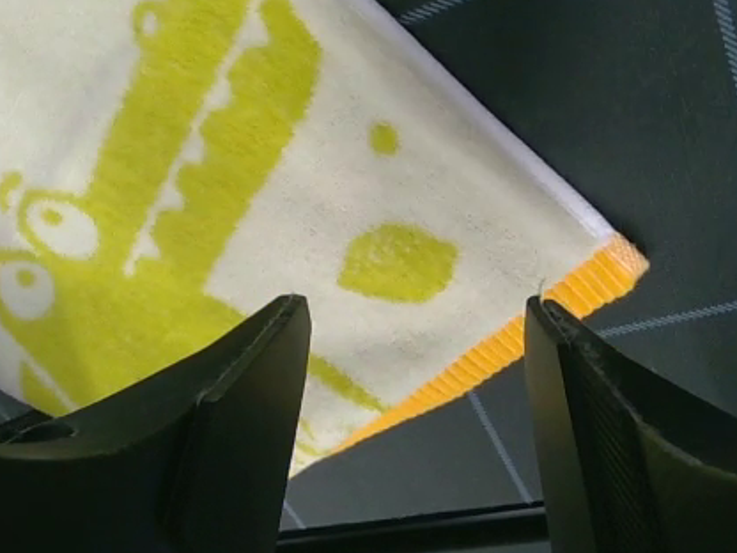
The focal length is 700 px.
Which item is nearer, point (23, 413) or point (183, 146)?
point (183, 146)

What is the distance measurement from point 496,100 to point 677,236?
0.205 feet

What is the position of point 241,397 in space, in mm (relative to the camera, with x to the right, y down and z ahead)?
(-18, 17, 101)

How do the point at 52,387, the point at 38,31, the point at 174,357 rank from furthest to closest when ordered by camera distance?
the point at 52,387
the point at 174,357
the point at 38,31

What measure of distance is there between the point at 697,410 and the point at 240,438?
0.203 feet

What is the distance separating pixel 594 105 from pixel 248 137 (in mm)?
98

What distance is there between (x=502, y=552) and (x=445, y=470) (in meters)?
0.05

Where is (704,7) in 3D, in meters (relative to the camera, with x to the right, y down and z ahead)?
(0.077, -0.062, 0.149)

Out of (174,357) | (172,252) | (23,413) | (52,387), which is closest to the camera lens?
(172,252)

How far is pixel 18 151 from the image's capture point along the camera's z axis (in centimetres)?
23.4

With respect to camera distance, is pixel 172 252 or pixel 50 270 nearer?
pixel 172 252

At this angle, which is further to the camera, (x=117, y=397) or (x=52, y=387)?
(x=52, y=387)

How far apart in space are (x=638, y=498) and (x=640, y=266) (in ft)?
0.42

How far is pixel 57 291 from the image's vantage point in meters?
0.27

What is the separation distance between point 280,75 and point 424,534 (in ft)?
0.64

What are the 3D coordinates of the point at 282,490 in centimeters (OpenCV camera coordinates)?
(-1.5, 3.9, 13.1)

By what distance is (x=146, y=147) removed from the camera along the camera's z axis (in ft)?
0.71

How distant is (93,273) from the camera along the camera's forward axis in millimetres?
254

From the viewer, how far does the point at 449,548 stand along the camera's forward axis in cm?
28.8

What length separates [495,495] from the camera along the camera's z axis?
264 millimetres

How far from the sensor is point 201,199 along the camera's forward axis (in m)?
0.22

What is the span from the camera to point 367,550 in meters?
0.30

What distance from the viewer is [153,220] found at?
0.23 metres
